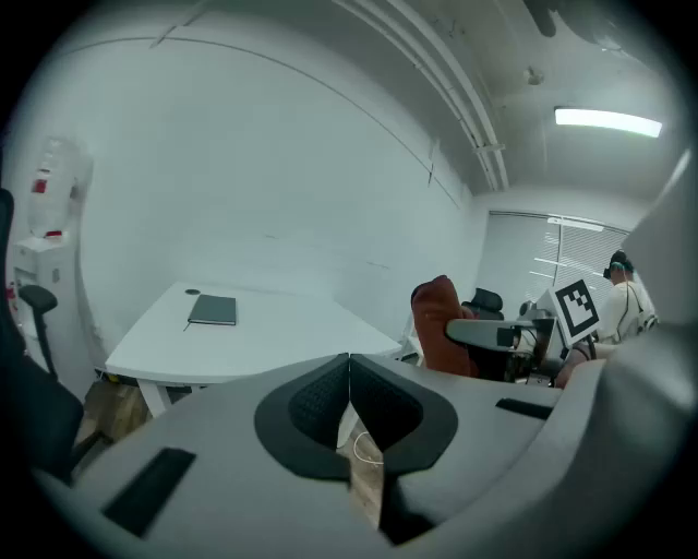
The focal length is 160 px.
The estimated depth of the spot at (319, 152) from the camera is 0.918 m.
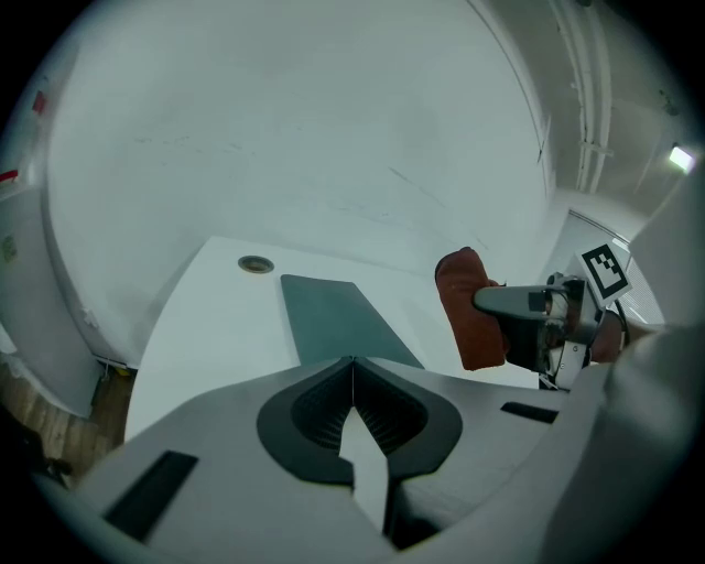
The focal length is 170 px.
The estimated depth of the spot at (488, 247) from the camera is 1.004 m.
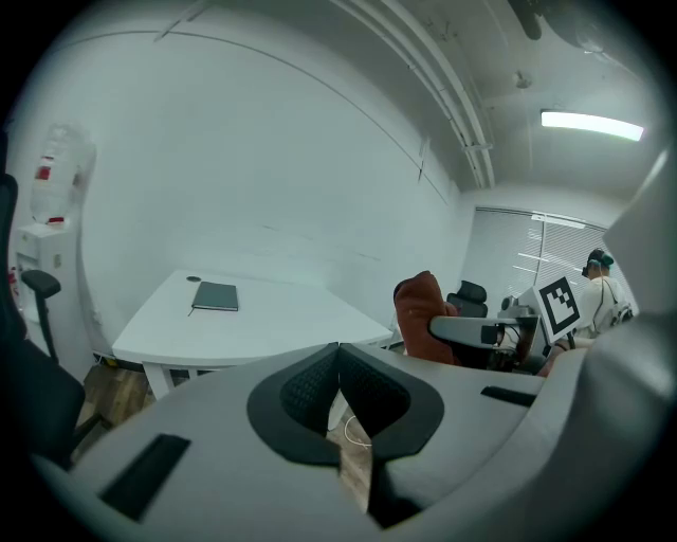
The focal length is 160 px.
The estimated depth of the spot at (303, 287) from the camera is 1.053 m.
